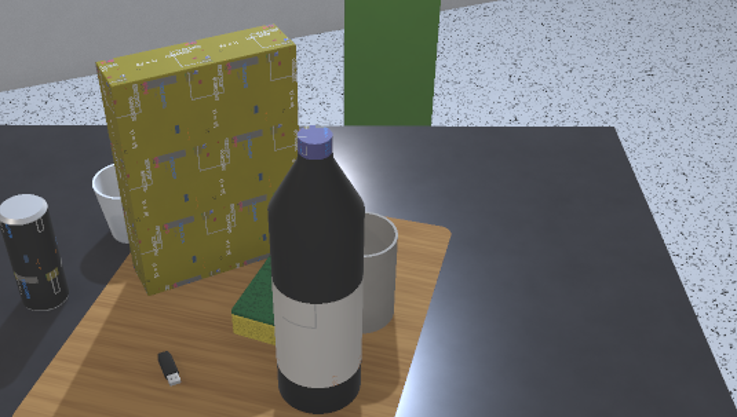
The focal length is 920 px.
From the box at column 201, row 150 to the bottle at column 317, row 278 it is 25.2 cm.
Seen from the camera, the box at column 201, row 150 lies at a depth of 99.4 cm.
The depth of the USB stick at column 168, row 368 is 96.9 cm.
